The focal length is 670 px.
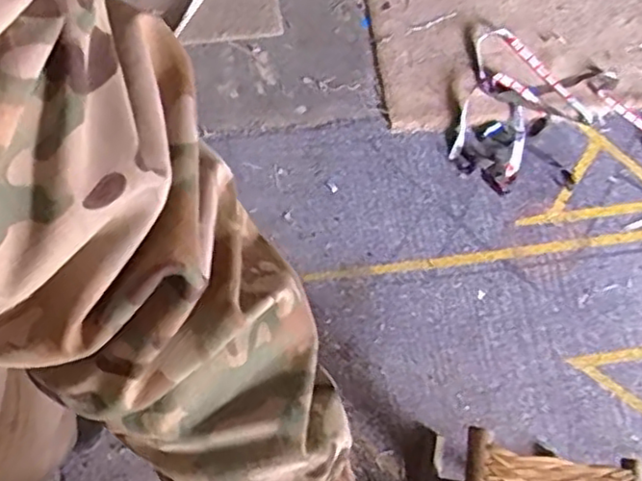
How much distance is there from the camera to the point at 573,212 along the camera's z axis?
4.217ft

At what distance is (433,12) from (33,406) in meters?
1.192

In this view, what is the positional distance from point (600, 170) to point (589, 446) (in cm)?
50.3

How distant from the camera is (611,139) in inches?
51.81

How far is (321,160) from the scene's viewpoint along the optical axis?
1319mm

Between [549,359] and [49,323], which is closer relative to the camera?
[49,323]

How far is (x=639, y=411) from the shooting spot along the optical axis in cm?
117.3

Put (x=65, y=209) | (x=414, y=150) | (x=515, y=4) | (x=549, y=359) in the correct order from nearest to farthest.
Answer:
1. (x=65, y=209)
2. (x=549, y=359)
3. (x=414, y=150)
4. (x=515, y=4)

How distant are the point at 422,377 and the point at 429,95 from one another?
555 millimetres

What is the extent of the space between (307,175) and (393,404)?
1.498 feet

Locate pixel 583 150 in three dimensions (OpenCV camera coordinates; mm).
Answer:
(490, -169, 1313)

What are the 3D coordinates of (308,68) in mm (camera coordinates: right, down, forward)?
(-28, -351, 1379)

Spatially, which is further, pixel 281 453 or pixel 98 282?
pixel 281 453

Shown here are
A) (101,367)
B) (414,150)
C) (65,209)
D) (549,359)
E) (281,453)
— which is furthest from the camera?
(414,150)

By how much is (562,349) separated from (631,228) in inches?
10.17

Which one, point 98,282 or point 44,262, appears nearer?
point 44,262

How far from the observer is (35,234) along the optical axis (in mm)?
207

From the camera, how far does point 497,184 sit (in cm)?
130.2

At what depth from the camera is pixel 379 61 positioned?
1.388 metres

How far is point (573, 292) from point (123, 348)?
1.116 meters

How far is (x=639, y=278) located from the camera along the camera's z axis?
1.245 metres

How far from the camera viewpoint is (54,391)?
0.284 metres

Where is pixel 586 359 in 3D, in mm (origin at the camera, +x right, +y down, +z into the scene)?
(458, 207, 1206)
